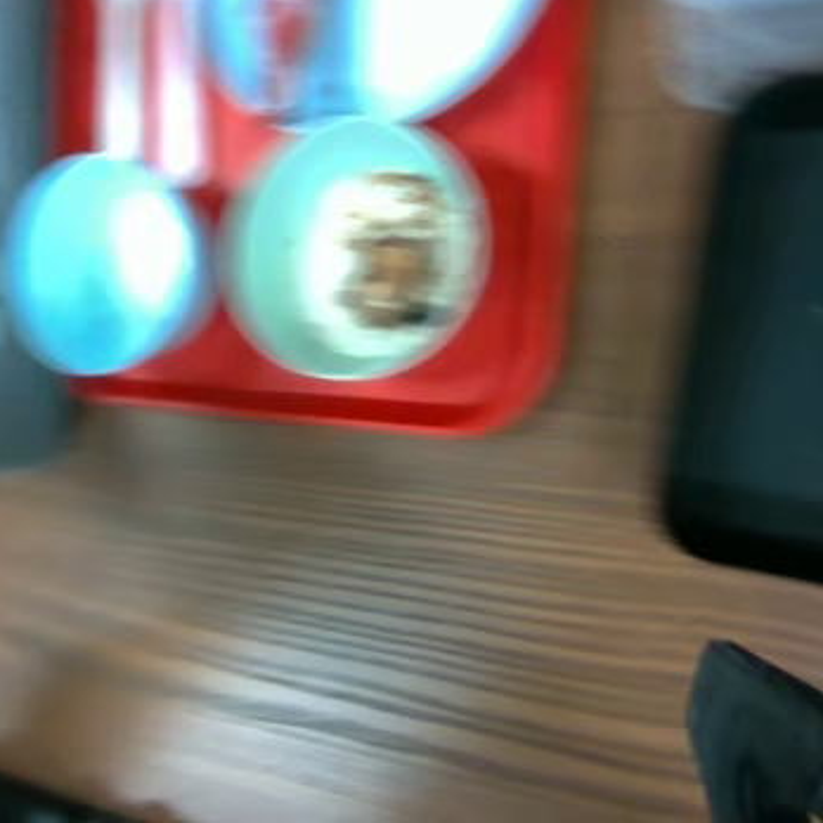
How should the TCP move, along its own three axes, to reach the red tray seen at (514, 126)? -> right 3.4 in, up 1.5 in, forward 12.2 in
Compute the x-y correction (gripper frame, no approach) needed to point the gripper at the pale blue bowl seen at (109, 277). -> left 5.3 in, down 2.3 in
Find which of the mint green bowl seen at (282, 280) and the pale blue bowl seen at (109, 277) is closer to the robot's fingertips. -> the mint green bowl
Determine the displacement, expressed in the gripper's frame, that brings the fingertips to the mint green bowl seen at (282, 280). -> left 1.0 in, down 1.5 in, forward 12.3 in
